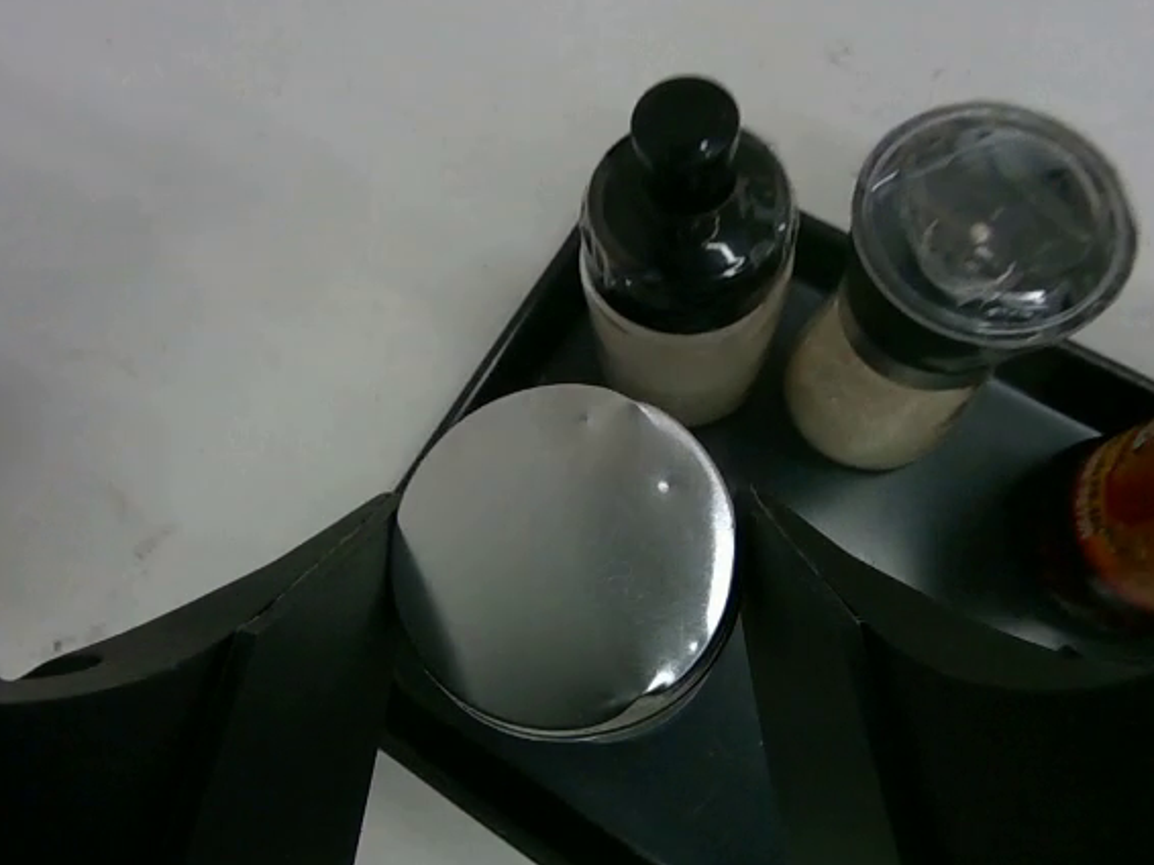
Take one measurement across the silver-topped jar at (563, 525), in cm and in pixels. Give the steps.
Physical span ≈ 6.0 cm
Opposite edges: (563, 386), (563, 739)
Span in pixels = 739 - 386 = 353 px
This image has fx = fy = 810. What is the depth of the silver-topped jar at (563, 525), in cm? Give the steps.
Distance from the camera = focal length * physical span / span in pixels = 810 * 6.0 / 353 = 13.8 cm
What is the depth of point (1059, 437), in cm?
29.4
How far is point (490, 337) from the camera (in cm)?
32.6
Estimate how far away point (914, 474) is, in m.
0.295
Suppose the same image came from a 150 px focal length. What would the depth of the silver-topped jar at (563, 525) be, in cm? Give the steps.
Distance from the camera = focal length * physical span / span in pixels = 150 * 6.0 / 353 = 2.5 cm
